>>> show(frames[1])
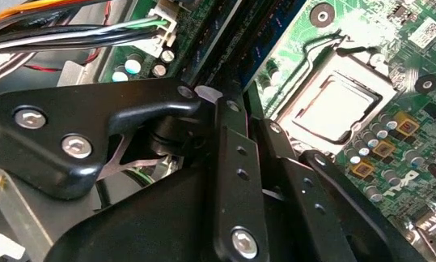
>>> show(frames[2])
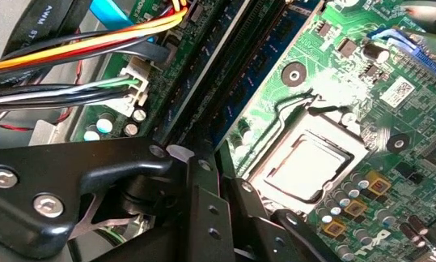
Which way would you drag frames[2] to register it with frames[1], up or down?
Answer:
up
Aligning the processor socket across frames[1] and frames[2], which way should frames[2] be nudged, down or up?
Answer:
up
